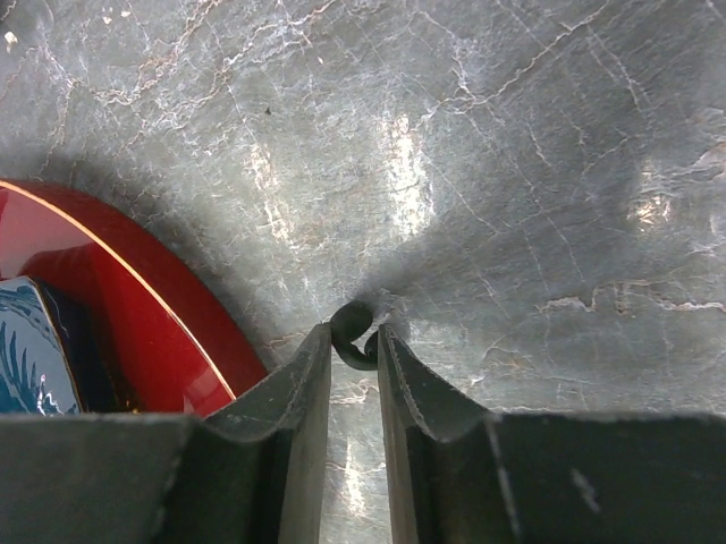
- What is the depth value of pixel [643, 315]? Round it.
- approx. 0.12 metres
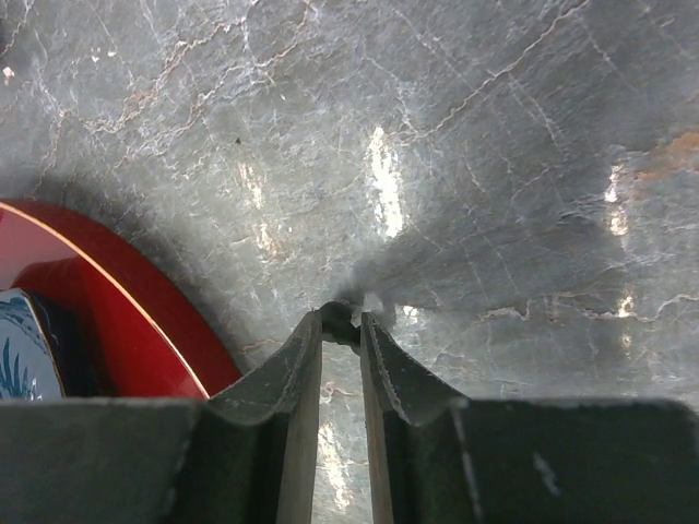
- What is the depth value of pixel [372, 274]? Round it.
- approx. 0.16 metres
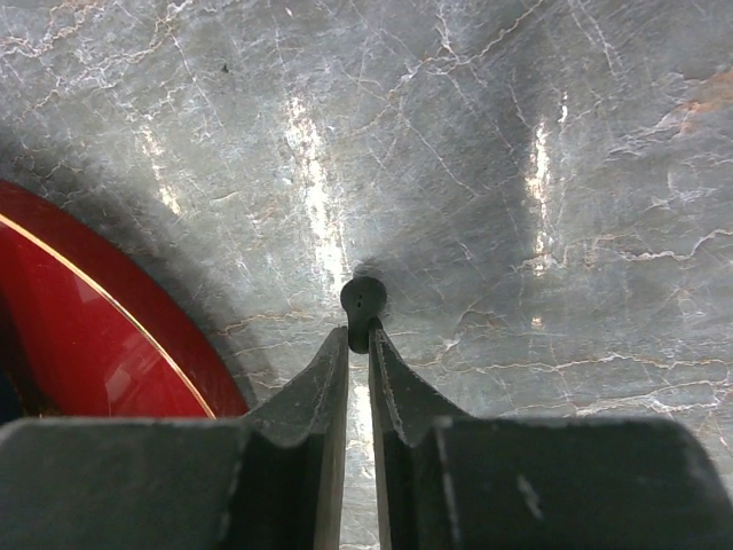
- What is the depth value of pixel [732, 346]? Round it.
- approx. 0.14 metres
